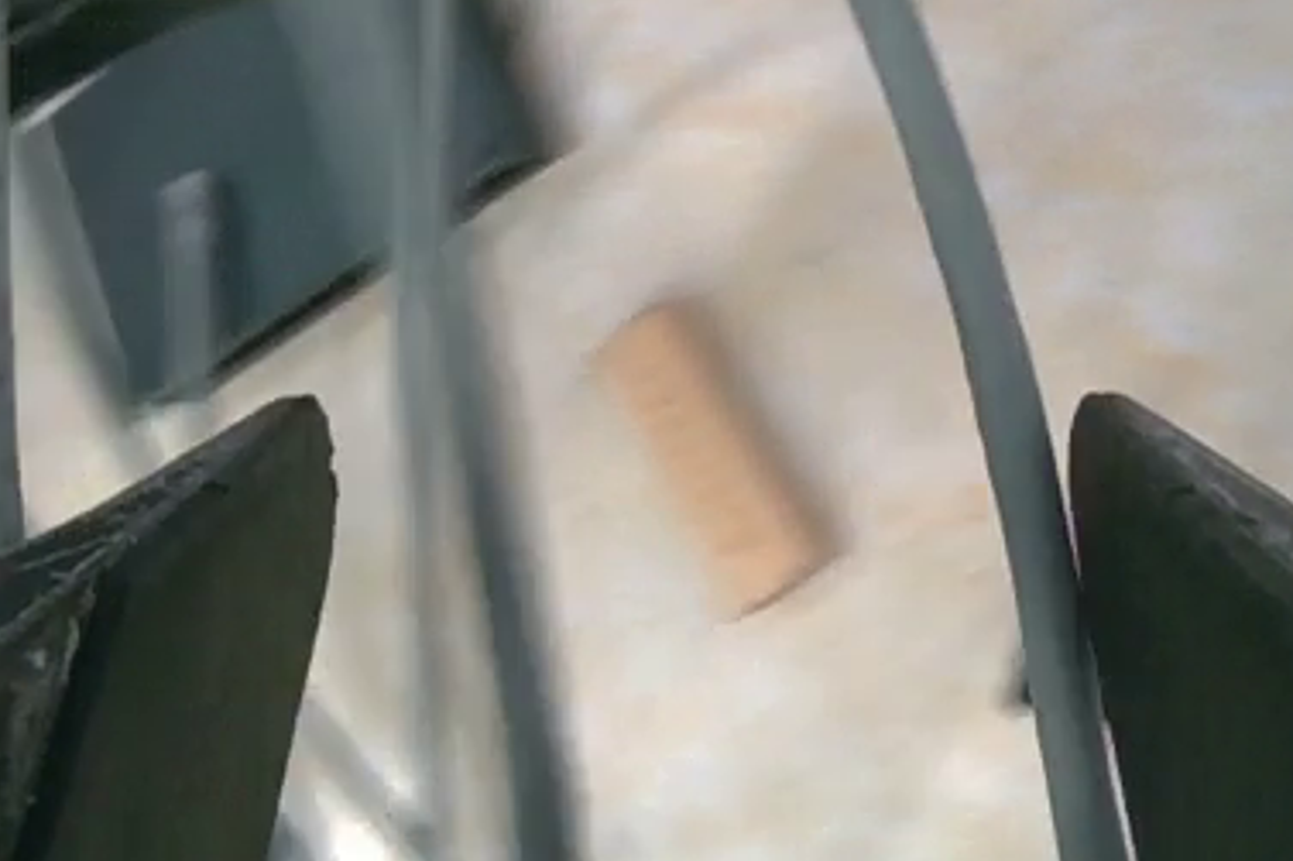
<question>Not the length, the width: how wide is the wooden block at (663, 372)?</question>
<answer>0.028 meters</answer>
<question>What's the real length of the wooden block at (663, 372), longest dimension?
(A) 0.041 meters (B) 0.076 meters</question>
<answer>(B)</answer>
